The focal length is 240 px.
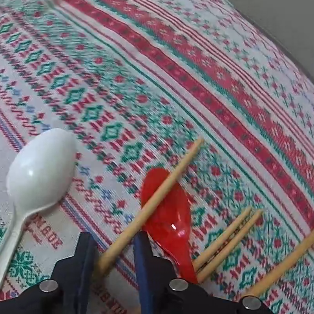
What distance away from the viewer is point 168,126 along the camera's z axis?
0.152 meters

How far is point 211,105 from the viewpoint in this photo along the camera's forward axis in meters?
0.167

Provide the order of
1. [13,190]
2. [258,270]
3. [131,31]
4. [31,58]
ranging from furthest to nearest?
[131,31], [31,58], [258,270], [13,190]

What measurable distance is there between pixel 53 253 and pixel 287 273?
0.153 meters

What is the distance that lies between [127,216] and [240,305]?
7.9cm

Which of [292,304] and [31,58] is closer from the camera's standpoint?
[292,304]

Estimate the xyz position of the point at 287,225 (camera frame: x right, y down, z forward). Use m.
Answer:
(0.094, 0.045, 0.147)

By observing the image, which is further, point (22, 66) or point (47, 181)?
point (22, 66)

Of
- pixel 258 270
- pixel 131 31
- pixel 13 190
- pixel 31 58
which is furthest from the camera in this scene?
pixel 131 31

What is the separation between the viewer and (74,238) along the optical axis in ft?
0.393

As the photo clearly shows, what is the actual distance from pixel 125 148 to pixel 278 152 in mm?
113

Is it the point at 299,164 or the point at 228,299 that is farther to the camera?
the point at 299,164

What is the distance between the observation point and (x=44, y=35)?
165mm

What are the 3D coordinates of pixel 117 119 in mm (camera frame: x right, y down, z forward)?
(-24, -24, 149)

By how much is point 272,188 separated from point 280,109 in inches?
2.74

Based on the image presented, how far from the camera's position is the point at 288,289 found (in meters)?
0.132

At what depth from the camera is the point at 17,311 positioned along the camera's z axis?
2.13 inches

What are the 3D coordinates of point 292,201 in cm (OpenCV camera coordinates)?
(10.0, 2.9, 15.4)

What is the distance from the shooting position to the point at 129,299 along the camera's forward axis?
0.114 meters

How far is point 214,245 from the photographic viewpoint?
13.2 centimetres

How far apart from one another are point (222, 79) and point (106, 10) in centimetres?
11.8

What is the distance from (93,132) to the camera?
0.143m

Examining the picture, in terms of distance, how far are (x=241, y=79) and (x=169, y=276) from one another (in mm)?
157
